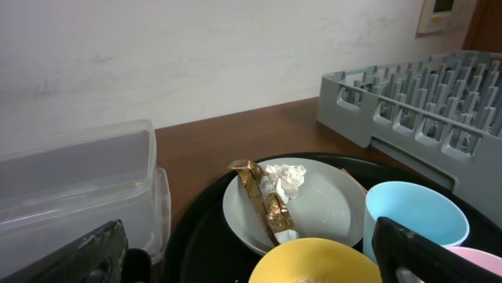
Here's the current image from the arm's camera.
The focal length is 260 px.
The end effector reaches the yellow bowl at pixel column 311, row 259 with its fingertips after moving 5.5 cm to the right, 12.7 cm down and 9.1 cm forward.
